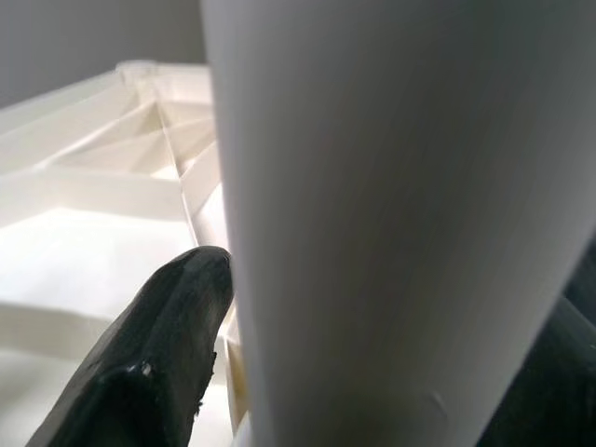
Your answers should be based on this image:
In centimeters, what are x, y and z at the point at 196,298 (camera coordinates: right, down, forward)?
(-2.0, 1.5, 7.2)

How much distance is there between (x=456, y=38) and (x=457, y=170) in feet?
0.05

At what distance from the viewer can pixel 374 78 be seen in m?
0.05

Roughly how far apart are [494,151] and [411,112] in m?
0.01

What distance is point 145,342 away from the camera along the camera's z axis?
5.7cm

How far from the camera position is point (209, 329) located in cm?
7.2

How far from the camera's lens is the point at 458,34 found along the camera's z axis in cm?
4.6

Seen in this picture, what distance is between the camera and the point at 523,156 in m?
0.06

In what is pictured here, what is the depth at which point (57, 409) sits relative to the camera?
56mm

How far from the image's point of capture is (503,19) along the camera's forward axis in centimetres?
4.8

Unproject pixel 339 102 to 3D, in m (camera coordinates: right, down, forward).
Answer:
(0.006, -0.016, 0.052)

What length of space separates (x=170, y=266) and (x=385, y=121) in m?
0.05

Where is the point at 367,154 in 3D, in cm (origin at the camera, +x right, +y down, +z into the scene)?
(0.9, -0.9, 5.0)

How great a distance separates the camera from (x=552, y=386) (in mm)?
57

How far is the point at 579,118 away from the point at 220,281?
70 mm

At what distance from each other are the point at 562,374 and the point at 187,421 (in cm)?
5.8

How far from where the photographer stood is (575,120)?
0.213ft
